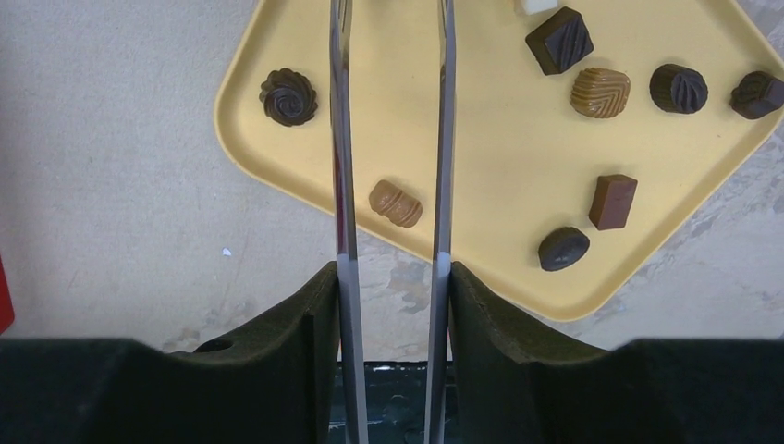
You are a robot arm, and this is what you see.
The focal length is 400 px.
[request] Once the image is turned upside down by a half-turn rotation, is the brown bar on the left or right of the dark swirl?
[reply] left
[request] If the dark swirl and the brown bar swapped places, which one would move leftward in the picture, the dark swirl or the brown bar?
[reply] the brown bar
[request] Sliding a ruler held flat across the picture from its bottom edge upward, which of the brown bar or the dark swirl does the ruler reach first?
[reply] the brown bar
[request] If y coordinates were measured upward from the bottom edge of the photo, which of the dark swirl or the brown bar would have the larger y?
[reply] the dark swirl
